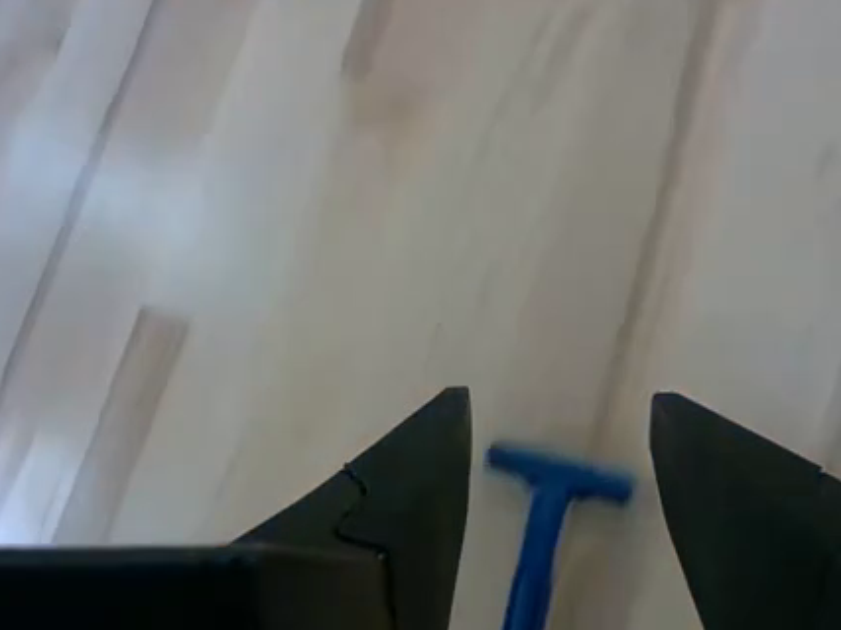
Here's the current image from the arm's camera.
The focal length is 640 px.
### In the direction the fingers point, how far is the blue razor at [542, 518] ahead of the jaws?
About 1.7in

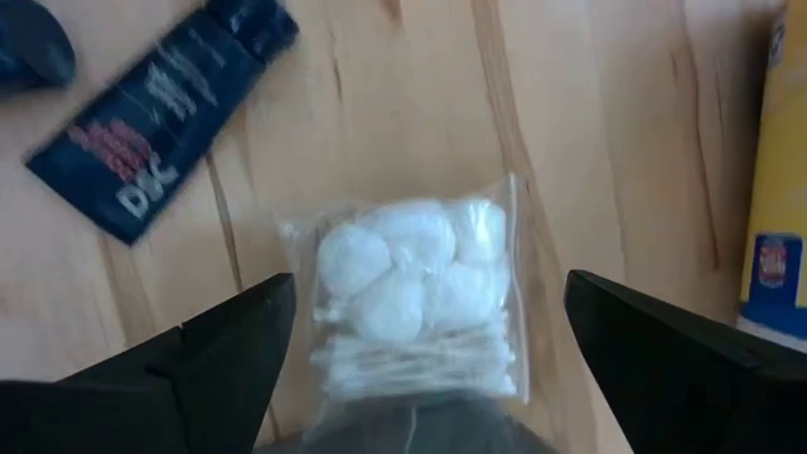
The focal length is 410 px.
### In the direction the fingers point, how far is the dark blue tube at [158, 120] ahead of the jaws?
About 1.9in

